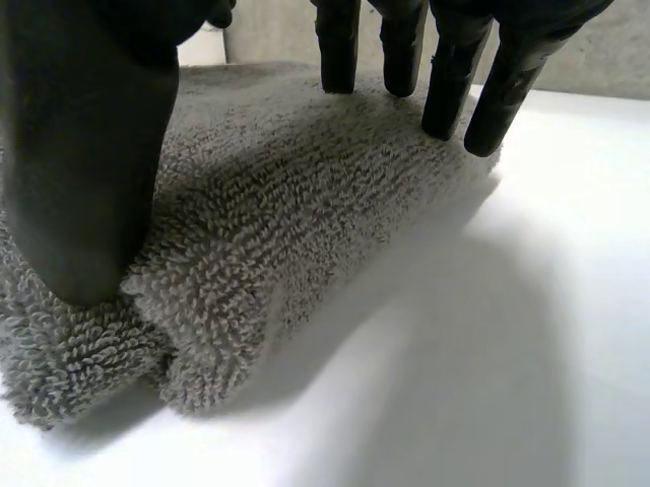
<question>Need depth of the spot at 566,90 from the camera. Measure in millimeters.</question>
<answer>Its depth is about 542 millimeters.</answer>
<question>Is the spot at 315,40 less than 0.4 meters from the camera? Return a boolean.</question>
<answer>False</answer>
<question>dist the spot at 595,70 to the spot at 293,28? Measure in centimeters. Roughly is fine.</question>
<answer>Roughly 51 centimeters in a straight line.</answer>
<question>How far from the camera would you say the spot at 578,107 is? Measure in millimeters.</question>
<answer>I'd estimate 489 millimeters.</answer>
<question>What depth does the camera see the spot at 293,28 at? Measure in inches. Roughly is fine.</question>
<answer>I'd estimate 30 inches.</answer>
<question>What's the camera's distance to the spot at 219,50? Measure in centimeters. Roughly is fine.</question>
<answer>Around 86 centimeters.</answer>
